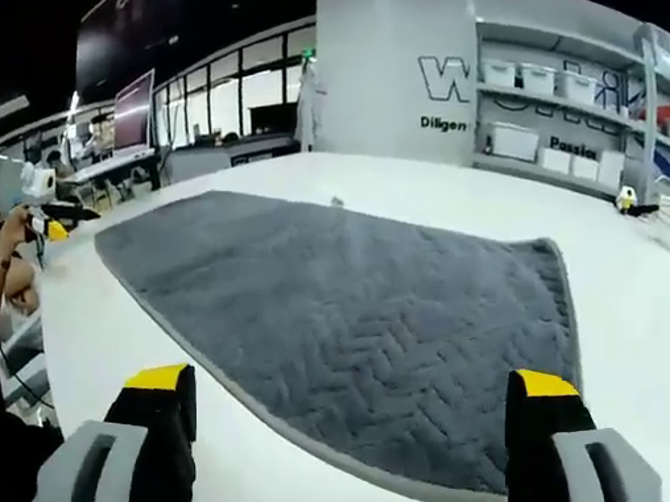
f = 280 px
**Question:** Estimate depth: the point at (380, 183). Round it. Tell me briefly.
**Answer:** It's 0.69 metres away.

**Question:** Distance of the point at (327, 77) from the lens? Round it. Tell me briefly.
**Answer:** Approximately 2.58 metres.

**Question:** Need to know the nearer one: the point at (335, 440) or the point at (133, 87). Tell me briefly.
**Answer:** Should be the point at (335, 440).

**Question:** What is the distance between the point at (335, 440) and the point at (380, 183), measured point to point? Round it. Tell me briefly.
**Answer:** I get 0.63 metres.

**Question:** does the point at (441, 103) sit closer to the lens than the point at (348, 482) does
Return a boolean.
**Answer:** False

